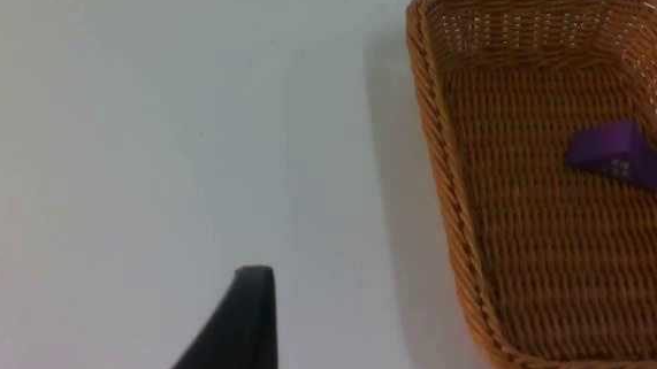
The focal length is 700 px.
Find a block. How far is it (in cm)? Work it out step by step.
Location: (615, 151)
Edges: (609, 176), (626, 120)
Span in the image = sqrt((626 - 609)^2 + (176 - 120)^2) = 59 px
Actual span: about 3.9 cm
Distance from the camera = focal length * actual span / span in the image = 700 * 3.9 / 59 = 46.3 cm
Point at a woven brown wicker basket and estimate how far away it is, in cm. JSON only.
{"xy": [522, 64], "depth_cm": 55.8}
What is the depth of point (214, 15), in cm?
60.9
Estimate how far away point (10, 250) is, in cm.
45.5
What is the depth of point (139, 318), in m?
0.425
